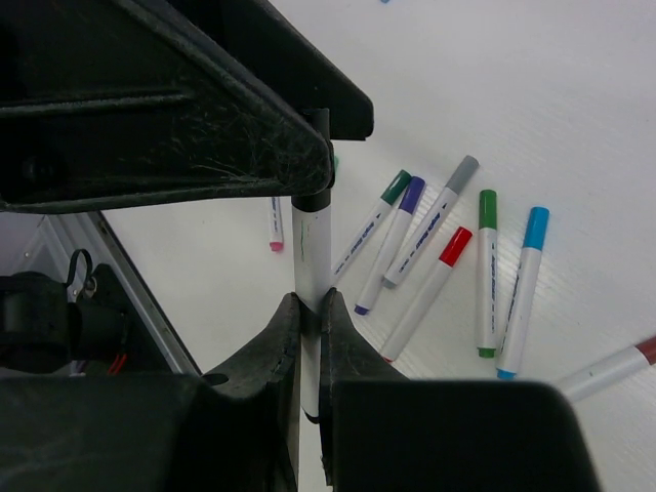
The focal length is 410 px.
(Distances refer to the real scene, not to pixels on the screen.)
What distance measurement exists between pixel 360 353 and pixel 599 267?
0.240 metres

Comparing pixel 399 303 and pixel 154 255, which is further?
pixel 154 255

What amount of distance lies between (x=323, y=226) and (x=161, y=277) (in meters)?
0.389

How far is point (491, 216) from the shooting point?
295mm

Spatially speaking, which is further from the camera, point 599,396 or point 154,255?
point 154,255

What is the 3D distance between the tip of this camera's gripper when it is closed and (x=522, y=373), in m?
0.191

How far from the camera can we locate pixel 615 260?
25.7cm

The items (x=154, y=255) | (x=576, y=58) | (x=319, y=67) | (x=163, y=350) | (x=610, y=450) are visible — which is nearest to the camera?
(x=319, y=67)

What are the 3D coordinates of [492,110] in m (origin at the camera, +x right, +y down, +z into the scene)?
(0.128, -0.109, 0.318)

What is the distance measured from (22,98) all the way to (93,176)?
0.022 metres

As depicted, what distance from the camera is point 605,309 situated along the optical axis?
10.02 inches

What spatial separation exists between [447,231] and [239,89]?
0.257 meters

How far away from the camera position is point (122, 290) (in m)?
0.484

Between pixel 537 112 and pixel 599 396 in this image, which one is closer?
pixel 599 396

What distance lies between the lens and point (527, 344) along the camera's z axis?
0.272 meters

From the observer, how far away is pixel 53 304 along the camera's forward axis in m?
0.381

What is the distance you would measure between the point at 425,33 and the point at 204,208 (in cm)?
28.7

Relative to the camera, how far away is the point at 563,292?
26.8 cm

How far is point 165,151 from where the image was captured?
0.303 ft

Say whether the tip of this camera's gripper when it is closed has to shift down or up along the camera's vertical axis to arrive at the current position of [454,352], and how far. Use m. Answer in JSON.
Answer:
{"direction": "down", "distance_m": 0.056}

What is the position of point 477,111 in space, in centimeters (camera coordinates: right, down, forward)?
(11.8, -11.1, 32.3)

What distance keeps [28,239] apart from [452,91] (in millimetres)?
665

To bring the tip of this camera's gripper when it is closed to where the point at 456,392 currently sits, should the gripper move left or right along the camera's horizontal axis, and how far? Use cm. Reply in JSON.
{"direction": "right", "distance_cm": 1.6}

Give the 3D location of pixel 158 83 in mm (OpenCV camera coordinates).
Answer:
(-36, -35, 85)

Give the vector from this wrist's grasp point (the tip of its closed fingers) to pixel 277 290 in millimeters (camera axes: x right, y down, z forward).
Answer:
(-44, 20, 233)

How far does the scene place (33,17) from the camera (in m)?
0.081

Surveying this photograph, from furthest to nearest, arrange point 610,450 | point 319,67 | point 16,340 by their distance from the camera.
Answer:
1. point 16,340
2. point 610,450
3. point 319,67
